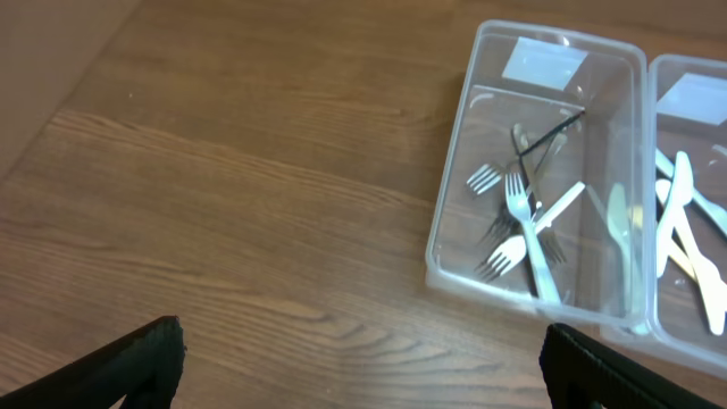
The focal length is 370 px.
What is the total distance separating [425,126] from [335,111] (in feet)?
0.40

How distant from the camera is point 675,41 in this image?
1.766 ft

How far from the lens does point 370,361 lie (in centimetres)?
37.4

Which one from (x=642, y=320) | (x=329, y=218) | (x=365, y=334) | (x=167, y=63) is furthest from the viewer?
(x=167, y=63)

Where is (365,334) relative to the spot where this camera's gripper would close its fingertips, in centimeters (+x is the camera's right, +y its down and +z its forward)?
(0.1, 10.1, 28.9)

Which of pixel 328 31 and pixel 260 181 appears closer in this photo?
pixel 260 181

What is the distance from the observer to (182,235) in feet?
1.42

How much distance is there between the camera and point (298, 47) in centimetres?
55.2

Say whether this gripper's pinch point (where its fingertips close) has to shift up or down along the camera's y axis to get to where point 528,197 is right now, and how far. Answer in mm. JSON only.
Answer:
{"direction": "up", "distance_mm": 44}

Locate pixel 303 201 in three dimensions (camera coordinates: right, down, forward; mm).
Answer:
(-74, -5, 448)

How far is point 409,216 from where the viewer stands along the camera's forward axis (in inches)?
17.20

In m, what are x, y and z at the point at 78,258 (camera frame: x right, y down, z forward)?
(-0.332, 0.061, 0.425)

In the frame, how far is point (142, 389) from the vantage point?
8.1 cm

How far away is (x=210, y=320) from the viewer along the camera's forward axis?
0.39 meters

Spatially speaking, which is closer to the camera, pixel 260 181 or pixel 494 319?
pixel 494 319

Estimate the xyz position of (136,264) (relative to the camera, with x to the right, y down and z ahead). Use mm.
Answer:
(-262, 67, 421)

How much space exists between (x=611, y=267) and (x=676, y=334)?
9.5 cm

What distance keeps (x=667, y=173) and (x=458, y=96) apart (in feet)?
0.89

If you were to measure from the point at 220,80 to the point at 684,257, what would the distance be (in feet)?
2.04

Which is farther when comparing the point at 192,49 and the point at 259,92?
the point at 192,49

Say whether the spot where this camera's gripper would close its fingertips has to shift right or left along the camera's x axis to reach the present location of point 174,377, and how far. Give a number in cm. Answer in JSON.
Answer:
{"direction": "left", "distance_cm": 4.7}

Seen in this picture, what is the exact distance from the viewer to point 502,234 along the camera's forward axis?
1.398ft

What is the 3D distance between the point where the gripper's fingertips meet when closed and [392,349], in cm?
30.6

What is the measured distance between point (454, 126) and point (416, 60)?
215 mm

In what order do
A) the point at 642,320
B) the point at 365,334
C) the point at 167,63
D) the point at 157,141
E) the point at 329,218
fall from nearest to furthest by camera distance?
the point at 642,320, the point at 365,334, the point at 329,218, the point at 157,141, the point at 167,63

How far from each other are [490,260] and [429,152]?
0.15 m

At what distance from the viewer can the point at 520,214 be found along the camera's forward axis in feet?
1.36
